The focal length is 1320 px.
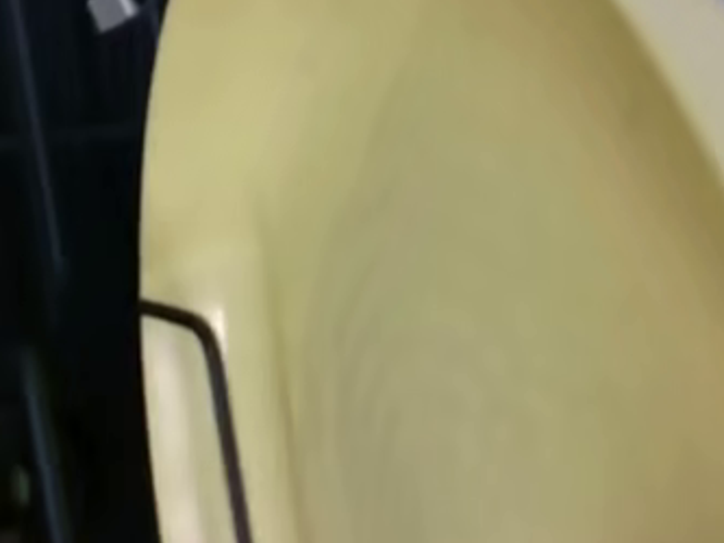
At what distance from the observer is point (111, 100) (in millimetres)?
283

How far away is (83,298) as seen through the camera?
0.911 ft

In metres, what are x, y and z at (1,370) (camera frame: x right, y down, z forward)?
(-0.074, 0.020, 0.268)

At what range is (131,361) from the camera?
28.2 centimetres

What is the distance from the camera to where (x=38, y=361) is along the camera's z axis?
272 millimetres

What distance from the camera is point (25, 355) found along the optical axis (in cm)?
27.1

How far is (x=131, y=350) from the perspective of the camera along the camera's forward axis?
0.282 meters

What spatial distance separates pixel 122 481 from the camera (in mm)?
281

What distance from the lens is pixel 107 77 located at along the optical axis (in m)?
0.283

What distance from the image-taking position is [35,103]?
0.901 feet
